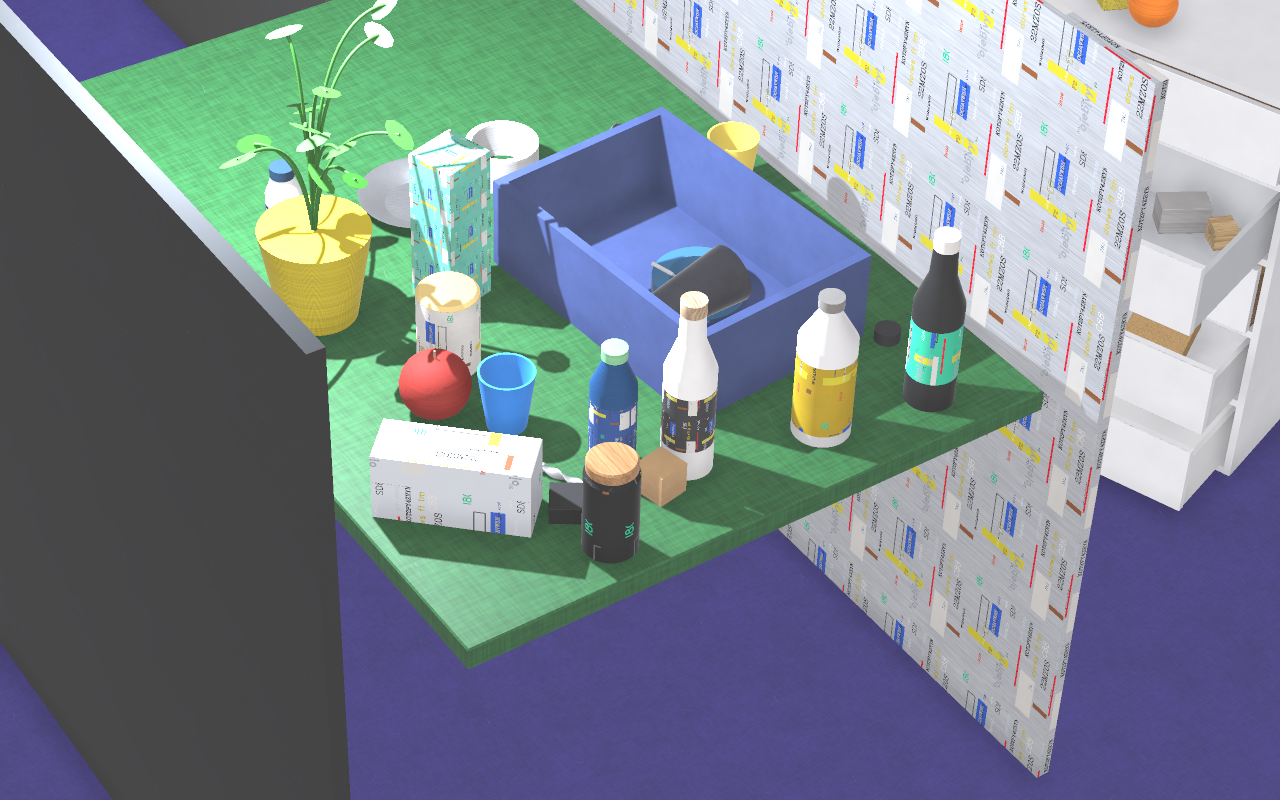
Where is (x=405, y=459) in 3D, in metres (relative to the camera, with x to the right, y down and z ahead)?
(-0.250, 0.064, 3.061)

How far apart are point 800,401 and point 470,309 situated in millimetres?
387

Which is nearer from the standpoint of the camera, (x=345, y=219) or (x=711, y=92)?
(x=345, y=219)

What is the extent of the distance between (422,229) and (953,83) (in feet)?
2.15

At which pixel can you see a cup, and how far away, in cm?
(506, 391), 317.3 cm

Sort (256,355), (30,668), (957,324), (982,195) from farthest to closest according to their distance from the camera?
(30,668)
(982,195)
(957,324)
(256,355)

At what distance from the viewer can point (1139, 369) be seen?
4.13m

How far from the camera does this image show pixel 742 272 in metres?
3.33

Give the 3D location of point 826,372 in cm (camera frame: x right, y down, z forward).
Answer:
(20.6, -3.0, 315.8)

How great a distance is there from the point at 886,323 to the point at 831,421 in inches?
8.75

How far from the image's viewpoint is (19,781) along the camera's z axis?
374.4cm

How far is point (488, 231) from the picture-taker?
132.73 inches

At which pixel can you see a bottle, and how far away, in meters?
(936, 329), 3.204 meters

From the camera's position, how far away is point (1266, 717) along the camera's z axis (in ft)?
12.78

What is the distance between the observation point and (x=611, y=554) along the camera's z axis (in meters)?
3.06

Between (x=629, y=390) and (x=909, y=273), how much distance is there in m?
0.65

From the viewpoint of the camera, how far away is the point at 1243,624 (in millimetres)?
4033

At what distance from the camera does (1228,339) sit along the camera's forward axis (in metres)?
4.30

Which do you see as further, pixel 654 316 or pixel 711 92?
pixel 711 92
